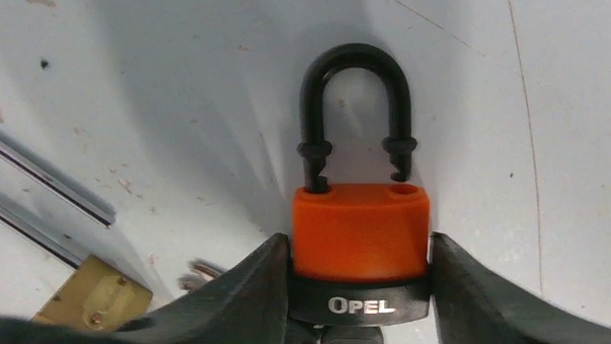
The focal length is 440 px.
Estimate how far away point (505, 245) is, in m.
0.157
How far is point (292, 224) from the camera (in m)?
0.149
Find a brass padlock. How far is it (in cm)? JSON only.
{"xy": [101, 298], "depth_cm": 13.9}
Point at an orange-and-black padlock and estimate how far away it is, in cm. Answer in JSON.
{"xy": [358, 283], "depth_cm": 13.5}
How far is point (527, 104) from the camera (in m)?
0.134
